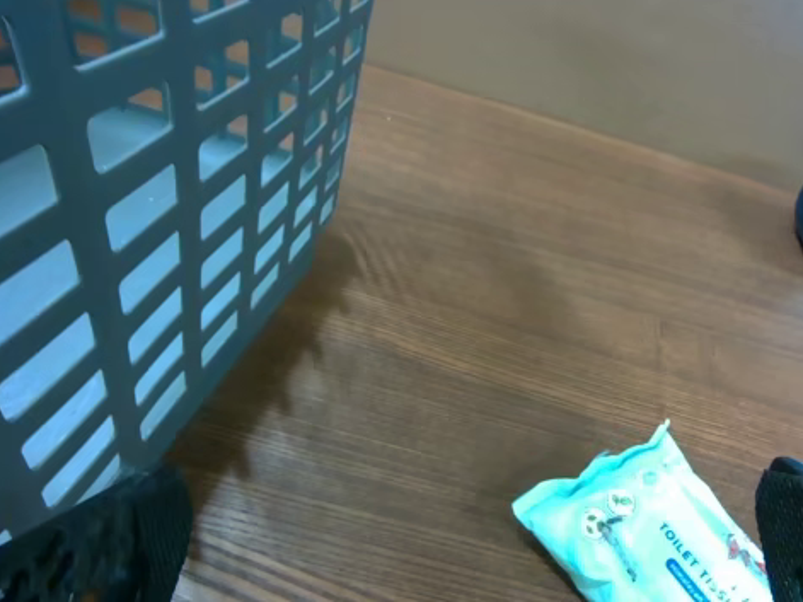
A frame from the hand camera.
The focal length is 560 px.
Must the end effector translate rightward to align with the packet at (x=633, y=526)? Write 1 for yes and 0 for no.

1

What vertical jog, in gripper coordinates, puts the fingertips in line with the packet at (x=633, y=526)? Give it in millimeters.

107 millimeters down.

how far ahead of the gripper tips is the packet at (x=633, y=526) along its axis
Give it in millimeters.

87 millimeters.

